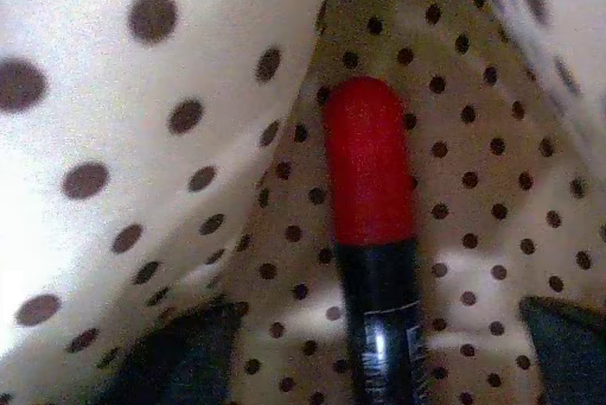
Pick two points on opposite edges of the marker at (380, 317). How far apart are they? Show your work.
Real span ≈ 1.7 cm
Edges: (348, 321), (421, 314)
Apparent span = √((421 - 348)² + (321 - 314)²) = 73 px
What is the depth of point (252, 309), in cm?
11.3
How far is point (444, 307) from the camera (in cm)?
11.7
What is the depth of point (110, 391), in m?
0.068
